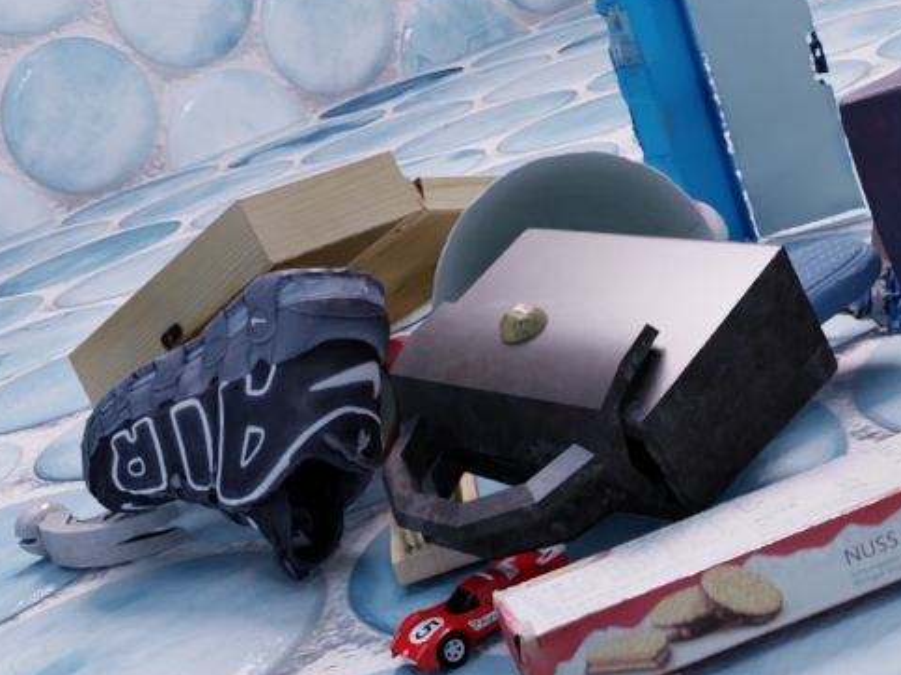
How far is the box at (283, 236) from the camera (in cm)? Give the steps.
Edge pixels: (81, 343), (461, 214)
Physical span across the line of sight ≈ 26.5 cm
Span in the image = √((461 - 81)² + (343 - 214)²) = 401 px
Focal length ≈ 1710 px
Depth = focal length × physical span / span in the image = 1710 × 26.5 / 401 = 113.0 cm
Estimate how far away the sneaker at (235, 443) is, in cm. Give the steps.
Edge pixels: (294, 270), (296, 579)
Physical span across the line of sight ≈ 17.7 cm
Span in the image = √((296 - 294)² + (579 - 270)²) = 309 px
Depth = focal length × physical span / span in the image = 1710 × 17.7 / 309 = 98.0 cm
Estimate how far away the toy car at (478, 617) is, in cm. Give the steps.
Edge pixels: (401, 658), (565, 549)
Physical span across the line of sight ≈ 9.2 cm
Span in the image = √((565 - 401)² + (658 - 549)²) = 197 px
Depth = focal length × physical span / span in the image = 1710 × 9.2 / 197 = 79.9 cm
